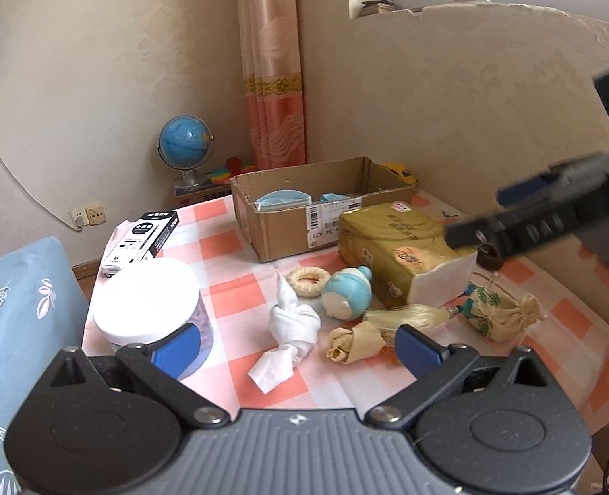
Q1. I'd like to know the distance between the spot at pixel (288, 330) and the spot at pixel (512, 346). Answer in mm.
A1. 220 millimetres

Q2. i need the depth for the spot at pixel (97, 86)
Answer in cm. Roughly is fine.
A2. 87 centimetres

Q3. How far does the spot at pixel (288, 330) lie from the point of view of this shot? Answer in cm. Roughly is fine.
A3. 24 centimetres

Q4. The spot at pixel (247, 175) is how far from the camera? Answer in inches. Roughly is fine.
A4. 17 inches

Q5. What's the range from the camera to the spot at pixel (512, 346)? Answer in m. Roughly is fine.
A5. 0.23 metres

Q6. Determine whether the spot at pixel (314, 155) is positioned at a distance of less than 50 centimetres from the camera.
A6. No

